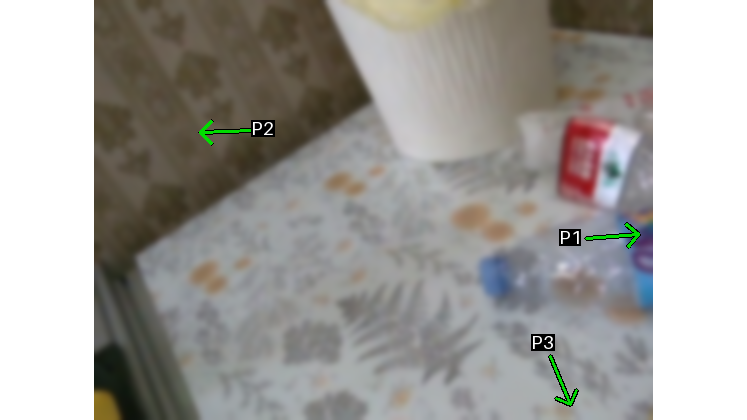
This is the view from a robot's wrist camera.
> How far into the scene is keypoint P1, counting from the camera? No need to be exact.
386 mm
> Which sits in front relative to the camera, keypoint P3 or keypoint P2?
keypoint P3
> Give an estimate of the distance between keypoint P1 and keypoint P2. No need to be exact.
625 mm
